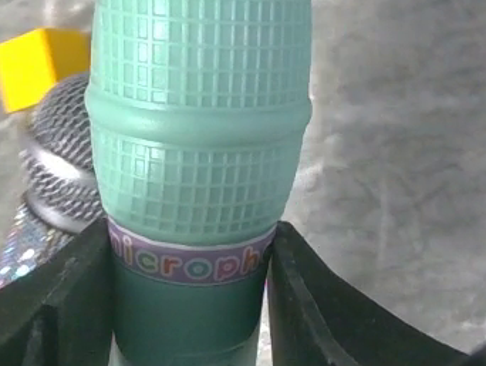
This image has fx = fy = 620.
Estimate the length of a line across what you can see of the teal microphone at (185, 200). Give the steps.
True size ~ 3.5 cm
Opposite edges: (101, 200), (286, 200)
Size in pixels = 286 - 101 = 185 px
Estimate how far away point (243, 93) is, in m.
0.10
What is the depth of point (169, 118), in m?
0.10
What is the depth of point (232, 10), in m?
0.10
